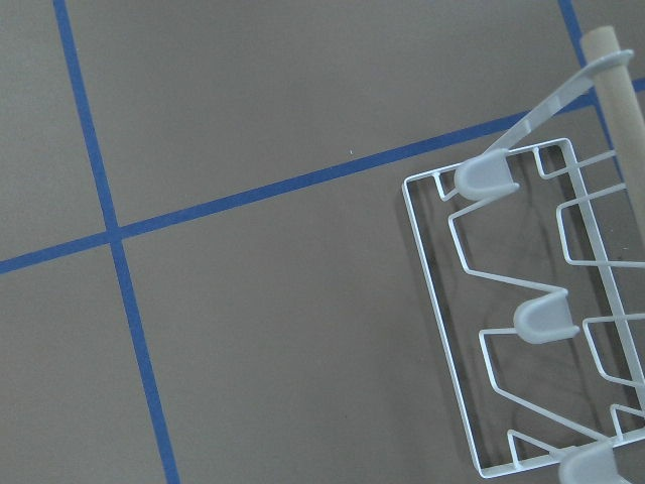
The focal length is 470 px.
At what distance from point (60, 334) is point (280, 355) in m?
0.179

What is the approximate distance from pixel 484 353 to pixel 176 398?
0.242 m

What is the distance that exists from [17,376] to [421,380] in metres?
0.322

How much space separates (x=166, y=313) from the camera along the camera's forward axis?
374 millimetres

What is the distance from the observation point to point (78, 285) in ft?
1.243

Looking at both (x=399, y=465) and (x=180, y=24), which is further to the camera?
(x=180, y=24)

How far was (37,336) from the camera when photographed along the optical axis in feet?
1.237

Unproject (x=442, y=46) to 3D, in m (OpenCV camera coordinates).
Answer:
(0.098, -0.161, 0.381)

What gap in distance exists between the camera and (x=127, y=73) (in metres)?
0.391

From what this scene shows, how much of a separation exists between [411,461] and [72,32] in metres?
0.447

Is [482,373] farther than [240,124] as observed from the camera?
No

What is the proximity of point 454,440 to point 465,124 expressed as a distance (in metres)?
0.246

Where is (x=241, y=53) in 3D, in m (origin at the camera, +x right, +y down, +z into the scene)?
(-0.067, -0.158, 0.388)

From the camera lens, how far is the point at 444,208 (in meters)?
0.370

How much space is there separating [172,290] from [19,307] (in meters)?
0.127

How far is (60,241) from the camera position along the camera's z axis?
1.255 ft

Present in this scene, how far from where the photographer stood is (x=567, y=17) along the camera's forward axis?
378mm

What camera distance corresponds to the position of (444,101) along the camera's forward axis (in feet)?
1.237

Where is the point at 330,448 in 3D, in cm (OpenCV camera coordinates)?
(0.6, 15.7, 36.0)

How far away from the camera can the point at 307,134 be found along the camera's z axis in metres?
0.380
